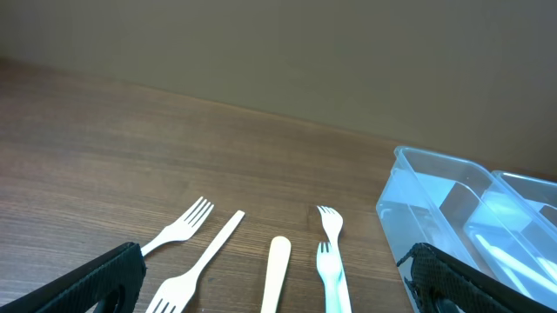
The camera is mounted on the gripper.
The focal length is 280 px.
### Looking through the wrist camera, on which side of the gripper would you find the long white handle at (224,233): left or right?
left

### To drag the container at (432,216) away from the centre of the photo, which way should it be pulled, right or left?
right

